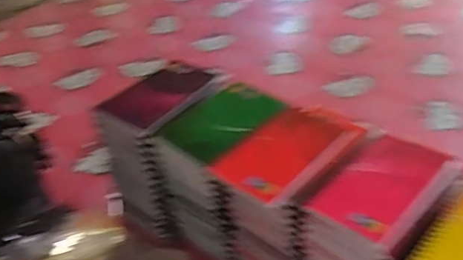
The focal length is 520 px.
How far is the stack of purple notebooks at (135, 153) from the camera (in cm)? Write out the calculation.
Endpoints: (188, 64), (141, 229)
Real size ~ 22.2 cm
Apparent size = sqrt((188 - 141)**2 + (229 - 64)**2) = 172 px
Depth = focal length * real size / apparent size = 520 * 22.2 / 172 = 67.1 cm
